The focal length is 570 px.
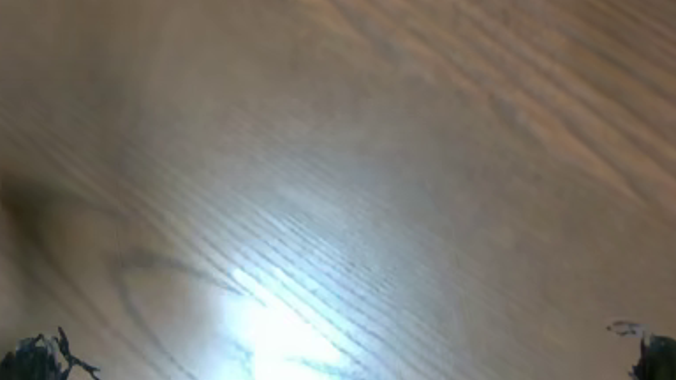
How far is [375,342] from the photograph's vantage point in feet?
1.212

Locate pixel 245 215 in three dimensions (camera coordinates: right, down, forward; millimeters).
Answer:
(-62, 17, 382)

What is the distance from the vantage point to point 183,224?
1.285 ft

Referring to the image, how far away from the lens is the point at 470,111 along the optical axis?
0.346m

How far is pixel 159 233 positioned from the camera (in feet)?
1.300

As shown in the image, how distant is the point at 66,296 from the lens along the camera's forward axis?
41.6 cm

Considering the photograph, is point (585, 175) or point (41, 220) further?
point (41, 220)

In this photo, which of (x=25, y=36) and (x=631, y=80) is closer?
(x=631, y=80)

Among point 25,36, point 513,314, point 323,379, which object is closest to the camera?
point 513,314

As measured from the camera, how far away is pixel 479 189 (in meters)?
0.348

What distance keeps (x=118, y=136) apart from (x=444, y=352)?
0.263 metres

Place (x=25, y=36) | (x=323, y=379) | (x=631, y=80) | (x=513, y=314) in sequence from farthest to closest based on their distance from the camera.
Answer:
(x=25, y=36) → (x=323, y=379) → (x=513, y=314) → (x=631, y=80)

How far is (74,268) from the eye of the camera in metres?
0.413

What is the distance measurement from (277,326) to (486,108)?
19.5cm

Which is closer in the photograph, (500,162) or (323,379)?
(500,162)

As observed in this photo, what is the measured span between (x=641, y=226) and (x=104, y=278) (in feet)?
1.163

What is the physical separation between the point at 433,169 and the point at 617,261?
119mm

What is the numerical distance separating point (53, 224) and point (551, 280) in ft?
1.128

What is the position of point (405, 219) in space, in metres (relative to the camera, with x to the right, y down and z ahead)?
(0.042, 0.018, 0.359)

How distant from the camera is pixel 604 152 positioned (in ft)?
1.089

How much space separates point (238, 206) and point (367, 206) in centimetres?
8.7

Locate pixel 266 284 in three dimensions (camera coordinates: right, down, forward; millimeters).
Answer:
(-48, 63, 382)

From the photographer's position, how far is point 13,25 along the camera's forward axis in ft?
1.338
